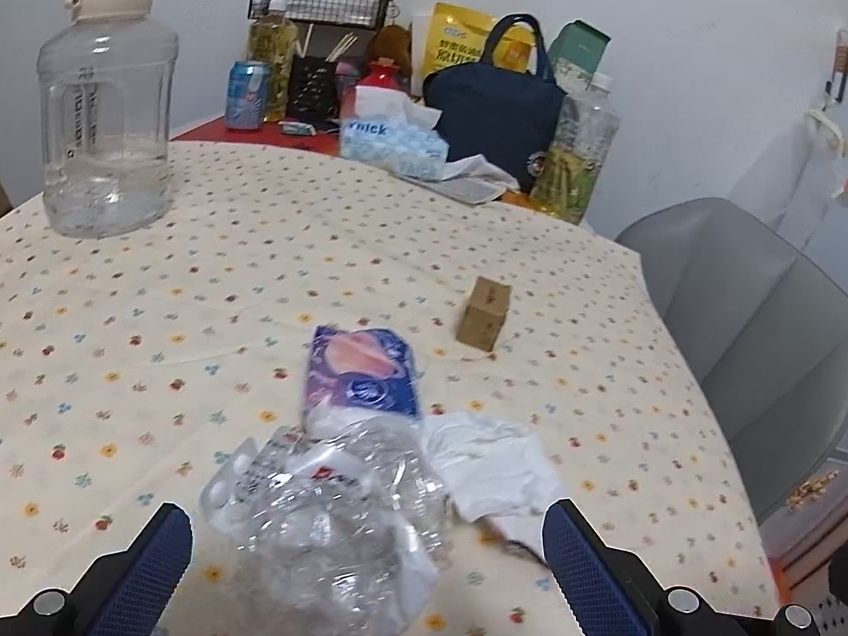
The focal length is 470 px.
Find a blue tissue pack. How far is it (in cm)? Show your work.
Position in the image: (362, 378)
Endpoints: (306, 381), (414, 381)
Apparent span = 414 - 306 = 108 px
Actual span ≈ 5.7 cm
Distance from the camera = focal length × actual span / apparent span = 470 × 5.7 / 108 = 24.8 cm
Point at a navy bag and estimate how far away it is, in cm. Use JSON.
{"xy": [496, 99], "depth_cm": 58.0}
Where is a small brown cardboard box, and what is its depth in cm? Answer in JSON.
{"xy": [484, 312], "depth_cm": 29.3}
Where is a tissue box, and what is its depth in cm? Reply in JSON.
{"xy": [396, 142], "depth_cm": 54.0}
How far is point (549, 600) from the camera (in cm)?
18.0
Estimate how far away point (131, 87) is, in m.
0.270
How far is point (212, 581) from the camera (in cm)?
16.0
